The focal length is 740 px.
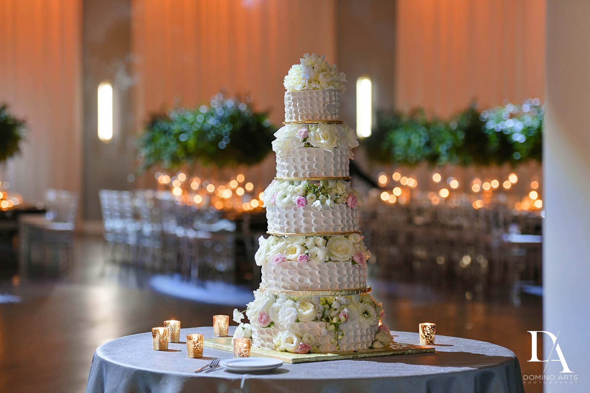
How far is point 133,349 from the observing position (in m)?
3.18

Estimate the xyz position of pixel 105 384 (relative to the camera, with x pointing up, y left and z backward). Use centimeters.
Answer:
(-73, 74, -289)

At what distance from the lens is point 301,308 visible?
311 cm

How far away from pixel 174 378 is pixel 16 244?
1089 cm

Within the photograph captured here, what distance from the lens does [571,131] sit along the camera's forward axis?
3.80 m

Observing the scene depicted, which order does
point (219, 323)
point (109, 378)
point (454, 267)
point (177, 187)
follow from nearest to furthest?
1. point (109, 378)
2. point (219, 323)
3. point (454, 267)
4. point (177, 187)

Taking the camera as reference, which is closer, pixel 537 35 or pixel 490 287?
pixel 490 287

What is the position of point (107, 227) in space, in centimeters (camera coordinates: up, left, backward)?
(-48, 297, -1174)

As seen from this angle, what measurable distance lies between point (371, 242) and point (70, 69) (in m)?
8.28

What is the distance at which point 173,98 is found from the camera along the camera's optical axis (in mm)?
17188

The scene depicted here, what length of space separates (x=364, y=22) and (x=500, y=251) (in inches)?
356

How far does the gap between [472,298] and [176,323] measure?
18.2 ft

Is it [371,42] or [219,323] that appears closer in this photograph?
[219,323]

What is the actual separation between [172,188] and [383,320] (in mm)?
9112

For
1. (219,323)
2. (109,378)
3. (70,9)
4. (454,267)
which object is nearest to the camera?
(109,378)

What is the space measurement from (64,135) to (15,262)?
18.8 ft

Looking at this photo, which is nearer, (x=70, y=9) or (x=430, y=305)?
(x=430, y=305)

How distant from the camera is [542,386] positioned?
188 inches

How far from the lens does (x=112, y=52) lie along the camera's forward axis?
16812 mm

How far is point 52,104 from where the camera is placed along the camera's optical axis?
16.5m

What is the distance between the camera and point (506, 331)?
646 centimetres

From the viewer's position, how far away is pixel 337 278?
10.4 feet

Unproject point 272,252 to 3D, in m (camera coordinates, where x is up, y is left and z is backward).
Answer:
(-0.24, 0.10, -3.22)
